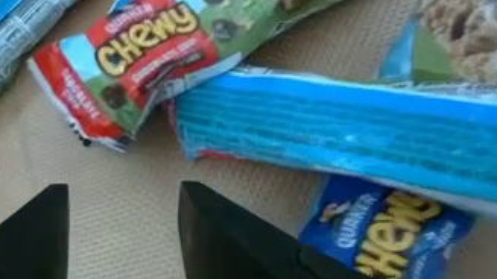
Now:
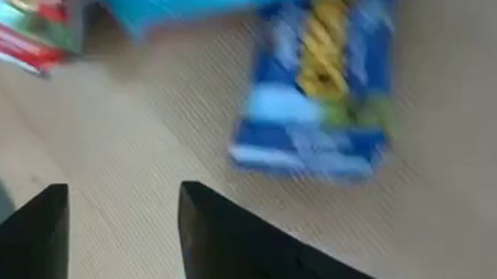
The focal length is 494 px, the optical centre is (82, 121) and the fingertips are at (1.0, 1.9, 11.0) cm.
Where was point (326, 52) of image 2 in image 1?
[388, 248]
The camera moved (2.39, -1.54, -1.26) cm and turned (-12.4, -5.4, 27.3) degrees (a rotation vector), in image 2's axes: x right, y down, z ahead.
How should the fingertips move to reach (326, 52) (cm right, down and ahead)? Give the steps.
In image 1: (388, 248)
Lens distortion: small
Corrected for the turn = (388, 248) rotated by (12.4, 5.4, -27.3) degrees = (456, -28)
Parallax in x = 456 − 326 = 130 px
Pixels from centre = 456 − 82 = 374 px
Depth = (focal length × move right − pixels from centre × move ahead) / parallax = (494 × 2.39 − 374 × (-1.26)) / 130 = (1180.66 − (-471.24)) / 130 = 1651.9 / 130 = 12.7 cm
Right of the camera = (x − centre x) × depth / focal length = (326 − 82) × 12.7 / 494 = 6.3 cm
Down from the camera = (y − centre y) × depth / focal length = (52 − 121) × 12.7 / 494 = -1.8 cm
Offset = (right, down, depth) − fingertips = (6.3, -1.8, 12.7) − (1.0, 1.9, 11.0) = (5.3, -3.7, 1.7) cm
Between the fingers? no
